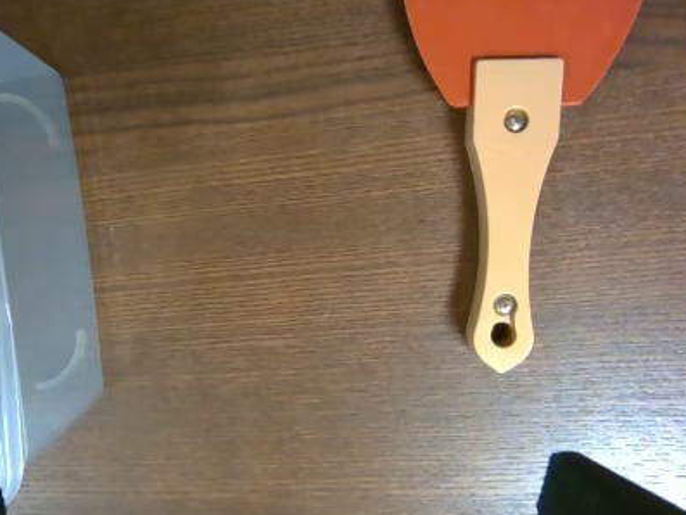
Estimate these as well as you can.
[request] From where this photo was taken, how far away is point <185, 7>?
(1) 133mm
(2) 255mm
(3) 37mm
(4) 70mm
[reply] 2
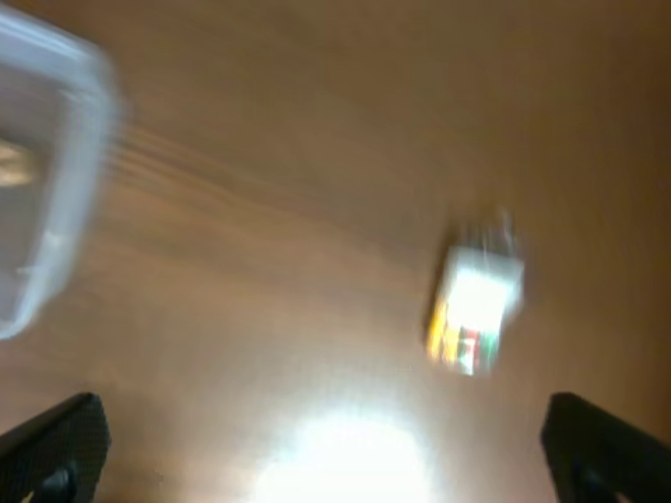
[request] From where this photo was taken, how far away is point <607, 337>?
(1) 133mm
(2) 252mm
(3) 478mm
(4) 904mm
[reply] 3
